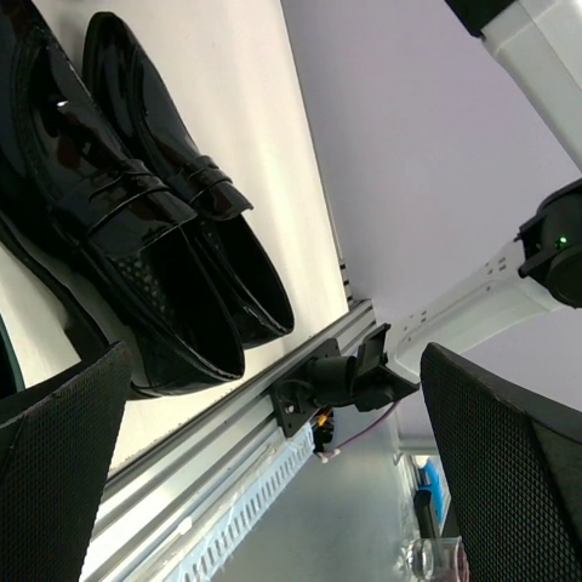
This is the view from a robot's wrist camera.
At which pixel can you see a metal rail, and how far away, in meters?
=> (223, 486), 0.468 m
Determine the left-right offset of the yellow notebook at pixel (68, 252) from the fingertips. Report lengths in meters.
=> No yellow notebook visible
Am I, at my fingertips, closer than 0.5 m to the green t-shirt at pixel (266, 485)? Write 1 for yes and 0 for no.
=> Green t-shirt not visible
How far ahead of the fingertips, along the gripper's axis, is the black shoes at pixel (126, 205) in meters?
=> 0.158 m
